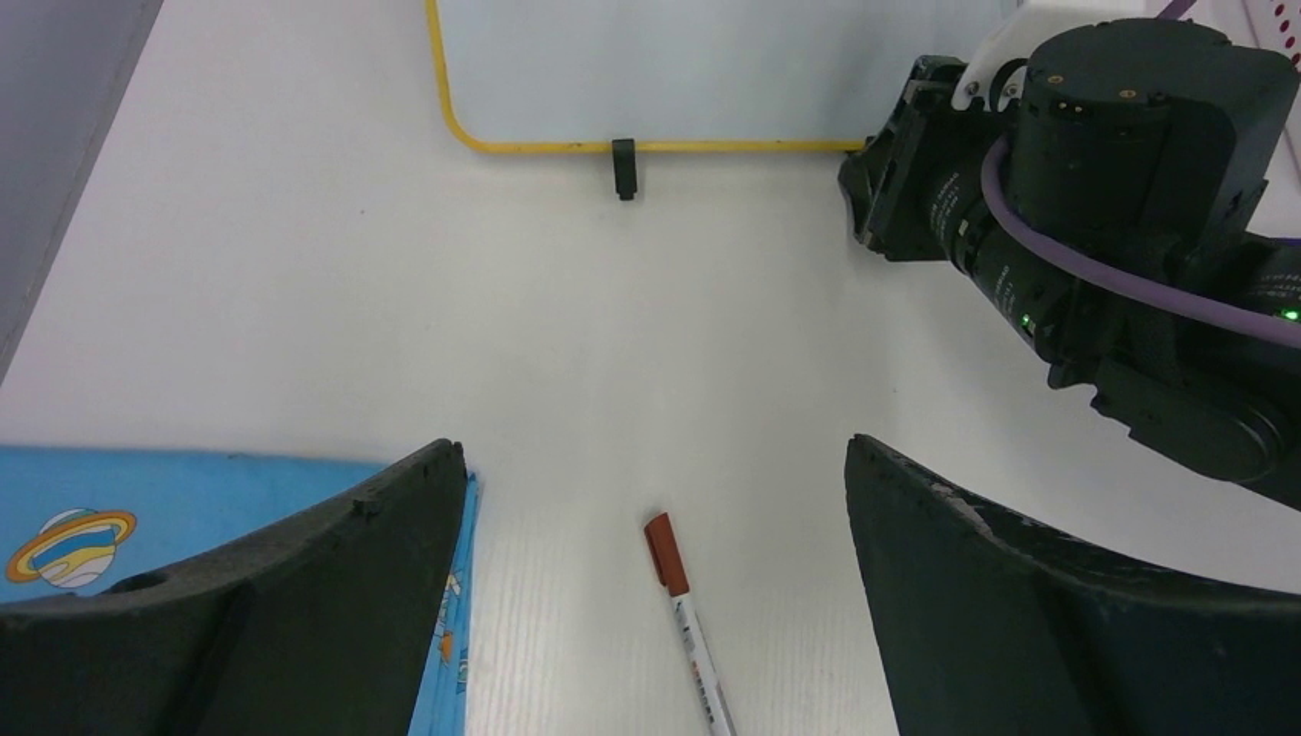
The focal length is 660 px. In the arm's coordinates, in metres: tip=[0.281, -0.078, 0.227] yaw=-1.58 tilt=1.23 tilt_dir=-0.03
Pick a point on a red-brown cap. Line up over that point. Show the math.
Red-brown cap: pixel (671, 571)
Going straight down, the gripper lands at: (629, 545)
Offset right in the image ≈ 0.021 m
Offset up in the image ≈ -0.013 m
Image right, in the arm's axes = (cos(yaw), sin(yaw)) = (cos(-1.58), sin(-1.58)) = (-0.009, -1.000)
Image up, in the arm's axes = (-sin(yaw), cos(yaw)) = (1.000, -0.009)
Move = offset right × image right + offset up × image up = 0.021 × (-0.009, -1.000) + (-0.013) × (1.000, -0.009) = (-0.013, -0.021) m
Goal = tip + move = (0.281, -0.078) + (-0.013, -0.021) = (0.268, -0.099) m
Distance to move = √((-0.013)² + (-0.021)²) = 0.025 m
Lined up already (within 0.02 m)? 0.025 ≥ 0.02, so no
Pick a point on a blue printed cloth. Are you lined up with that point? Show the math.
Blue printed cloth: pixel (111, 514)
Going straight down, the gripper lands at: (629, 545)
Offset right in the image ≈ -0.257 m
Offset up in the image ≈ 0.013 m
Image right, in the arm's axes = (cos(yaw), sin(yaw)) = (cos(-1.58), sin(-1.58)) = (-0.009, -1.000)
Image up, in the arm's axes = (-sin(yaw), cos(yaw)) = (1.000, -0.009)
Move = offset right × image right + offset up × image up = -0.257 × (-0.009, -1.000) + 0.013 × (1.000, -0.009) = (0.015, 0.257) m
Goal = tip + move = (0.281, -0.078) + (0.015, 0.257) = (0.296, 0.179) m
Distance to move = √(0.015² + 0.257²) = 0.257 m
Lined up (within 0.02 m)? 0.257 ≥ 0.02, so no
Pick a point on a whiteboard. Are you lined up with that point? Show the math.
Whiteboard: pixel (692, 75)
Going straight down, the gripper lands at: (629, 545)
Offset right in the image ≈ 0.031 m
Offset up in the image ≈ 0.253 m
Image right, in the arm's axes = (cos(yaw), sin(yaw)) = (cos(-1.58), sin(-1.58)) = (-0.009, -1.000)
Image up, in the arm's axes = (-sin(yaw), cos(yaw)) = (1.000, -0.009)
Move = offset right × image right + offset up × image up = 0.031 × (-0.009, -1.000) + 0.253 × (1.000, -0.009) = (0.253, -0.033) m
Goal = tip + move = (0.281, -0.078) + (0.253, -0.033) = (0.534, -0.111) m
Distance to move = √(0.253² + (-0.033)²) = 0.255 m
Lined up (within 0.02 m)? 0.255 ≥ 0.02, so no
